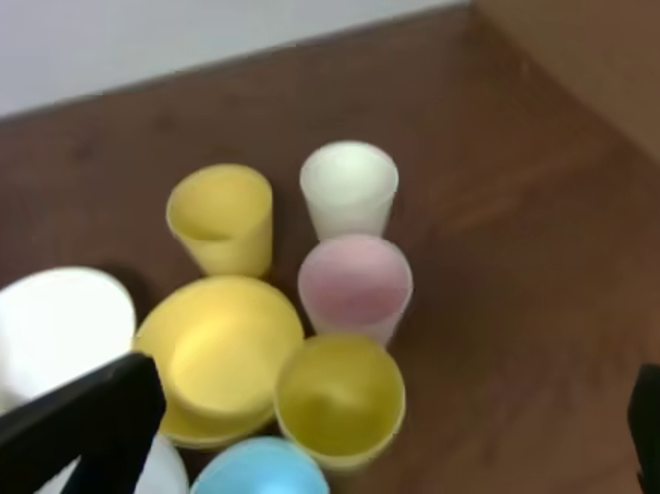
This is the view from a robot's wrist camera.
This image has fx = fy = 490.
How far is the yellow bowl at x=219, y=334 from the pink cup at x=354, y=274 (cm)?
12.1 cm

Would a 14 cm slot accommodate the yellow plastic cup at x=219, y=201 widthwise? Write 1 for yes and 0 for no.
1

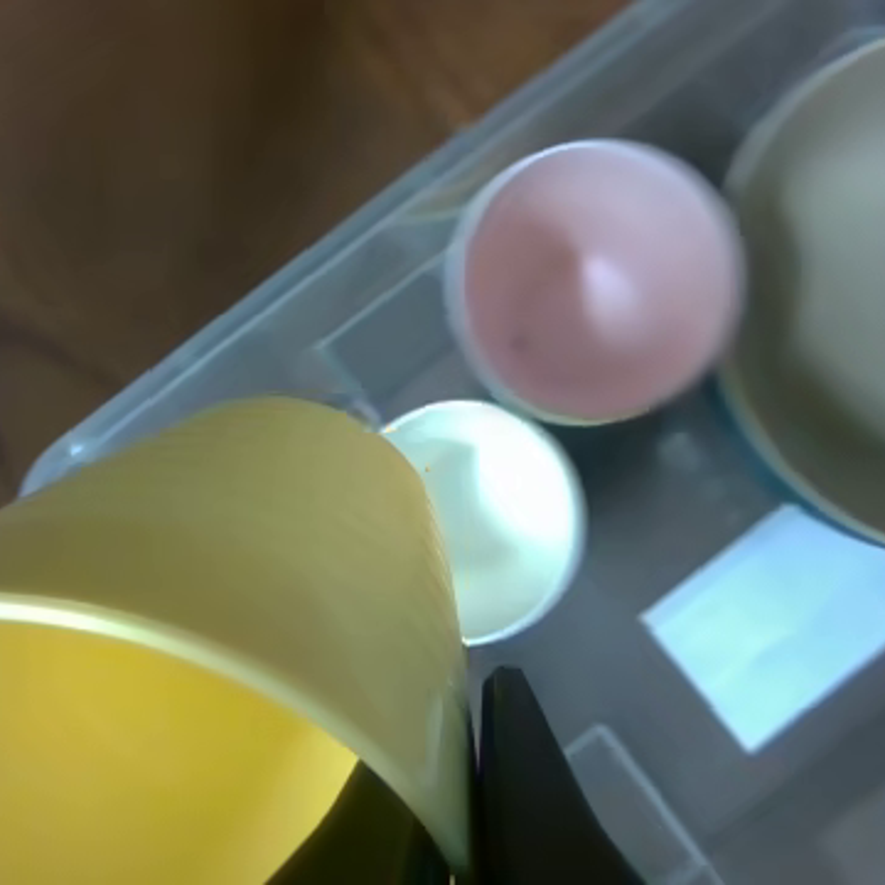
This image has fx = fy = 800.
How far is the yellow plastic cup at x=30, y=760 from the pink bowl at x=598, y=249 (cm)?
18.4 cm

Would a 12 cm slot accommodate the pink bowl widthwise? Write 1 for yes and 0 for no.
1

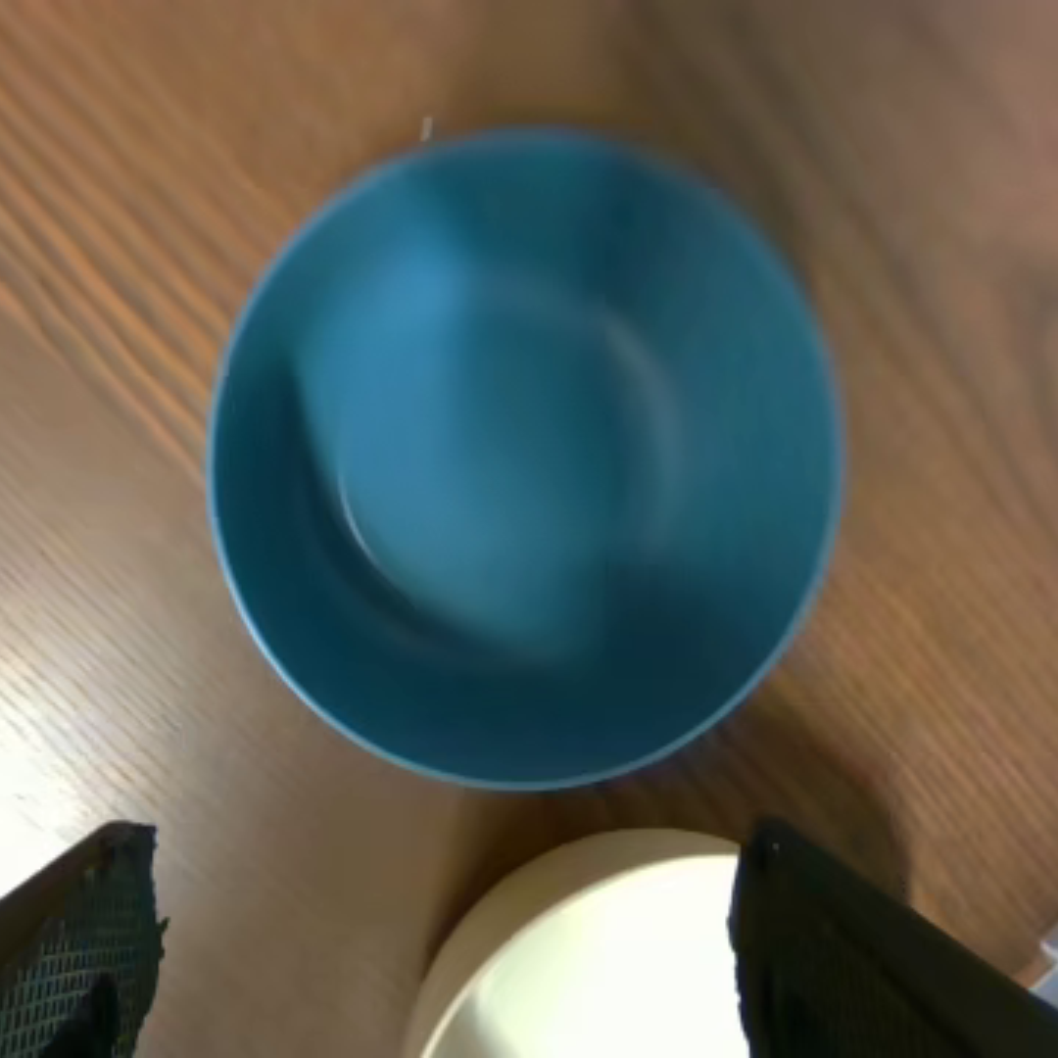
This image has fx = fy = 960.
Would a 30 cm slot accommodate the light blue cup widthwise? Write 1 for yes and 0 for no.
1

